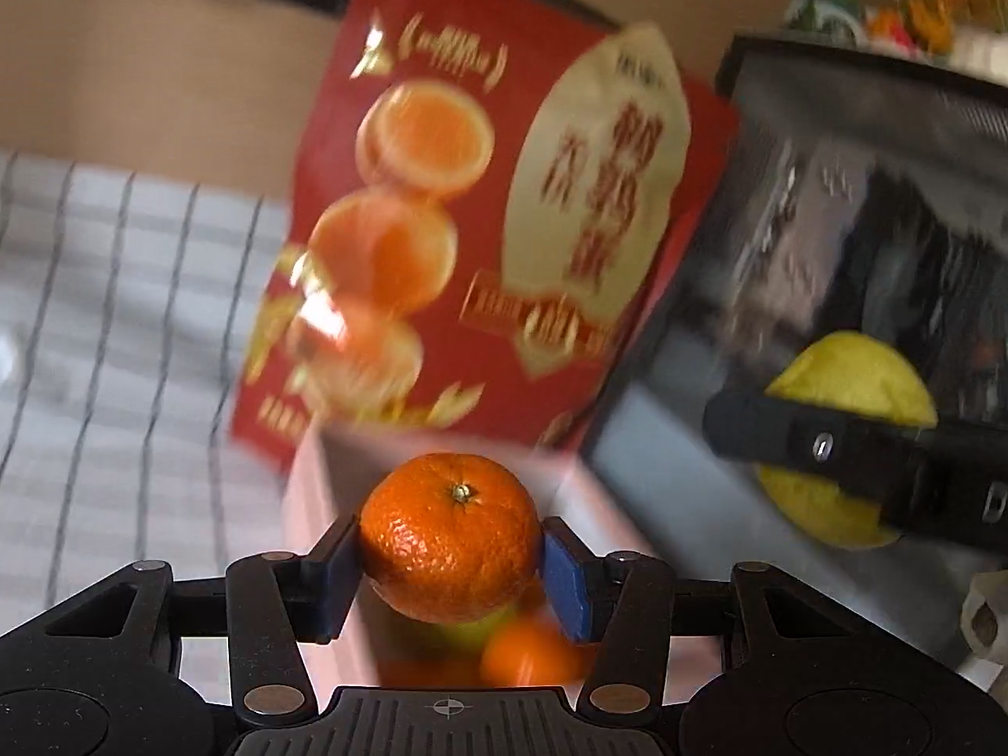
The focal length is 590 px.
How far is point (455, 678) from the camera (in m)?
0.243
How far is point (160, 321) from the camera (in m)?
0.388
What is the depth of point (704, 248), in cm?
44.1
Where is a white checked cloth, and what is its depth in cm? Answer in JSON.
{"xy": [33, 332], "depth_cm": 30.5}
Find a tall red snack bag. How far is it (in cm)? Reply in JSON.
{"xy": [507, 172], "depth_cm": 32.8}
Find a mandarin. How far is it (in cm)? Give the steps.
Pixel: (451, 526)
Edges: (360, 538), (540, 538)
Apparent size = 540 - 360 = 180 px
Real size ≈ 4.2 cm
Distance from the camera = focal length · real size / apparent size = 590 · 4.2 / 180 = 13.8 cm
